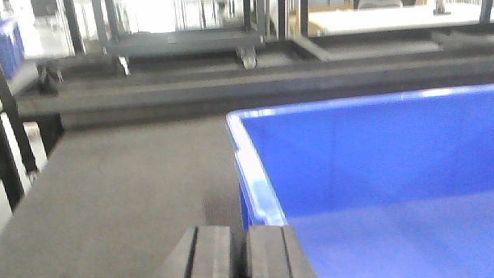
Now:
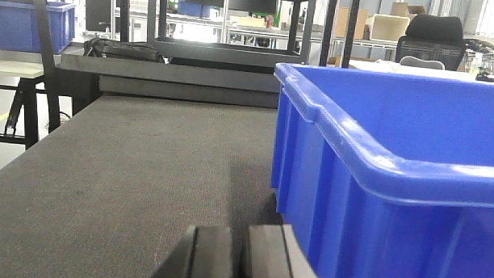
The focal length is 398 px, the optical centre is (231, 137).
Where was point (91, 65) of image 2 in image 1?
[48, 104]
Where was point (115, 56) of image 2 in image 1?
[71, 73]
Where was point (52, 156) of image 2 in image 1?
[32, 231]
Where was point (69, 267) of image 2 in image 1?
out of view
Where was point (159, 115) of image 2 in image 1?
[127, 148]
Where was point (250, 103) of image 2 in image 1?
[215, 111]
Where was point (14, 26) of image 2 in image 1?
out of view
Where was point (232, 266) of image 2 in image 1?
on the gripper
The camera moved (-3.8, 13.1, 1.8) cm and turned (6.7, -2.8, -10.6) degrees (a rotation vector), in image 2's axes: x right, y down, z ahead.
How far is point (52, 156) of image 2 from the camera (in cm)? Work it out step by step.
Match in image 1: (32, 231)
Lens distortion: small
Corrected for the turn = (32, 231) rotated by (-6.7, 2.8, 10.6) degrees = (32, 241)
Disparity in y = 241 - 156 = 85 px
Pixels from centre = 241 - 137 = 104 px
Depth = (focal length × move down - pixels from centre × move ahead) / disparity = (398 × 13.1 - 104 × 1.8) / 85 = (5213.8 - 187.2) / 85 = 5026.6 / 85 = 59.1 cm
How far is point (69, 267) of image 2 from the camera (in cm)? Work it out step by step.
Match in image 1: out of view, so can't triangulate
Depth ≈ 35.3 cm
